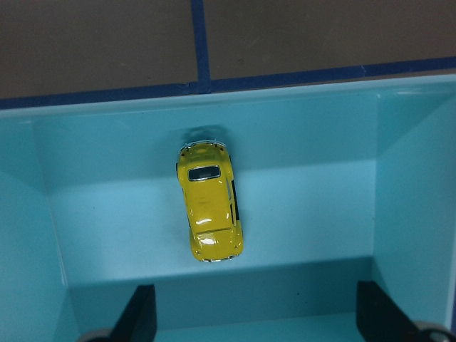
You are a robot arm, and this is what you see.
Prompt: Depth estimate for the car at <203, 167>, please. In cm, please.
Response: Approximately 25.0 cm

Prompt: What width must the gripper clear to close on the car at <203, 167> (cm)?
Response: Approximately 3.9 cm

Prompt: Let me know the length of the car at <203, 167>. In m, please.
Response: Approximately 0.103 m

